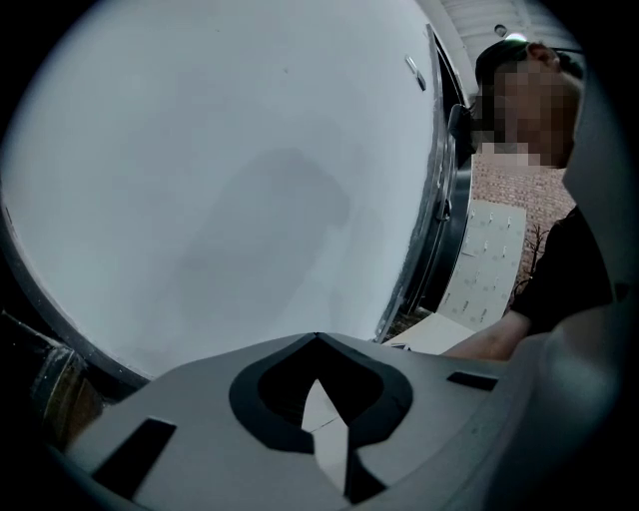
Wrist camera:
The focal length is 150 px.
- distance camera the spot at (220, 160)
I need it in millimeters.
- The camera is 169 millimeters from the spot at (220, 160).
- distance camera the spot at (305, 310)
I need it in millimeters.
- The camera is 321 millimeters from the spot at (305, 310).
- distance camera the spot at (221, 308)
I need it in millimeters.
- The camera is 216 millimeters from the spot at (221, 308).
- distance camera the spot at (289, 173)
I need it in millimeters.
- The camera is 231 millimeters from the spot at (289, 173).
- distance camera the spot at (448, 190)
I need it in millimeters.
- The camera is 1208 millimeters from the spot at (448, 190).
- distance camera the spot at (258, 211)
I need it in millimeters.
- The camera is 219 millimeters from the spot at (258, 211).
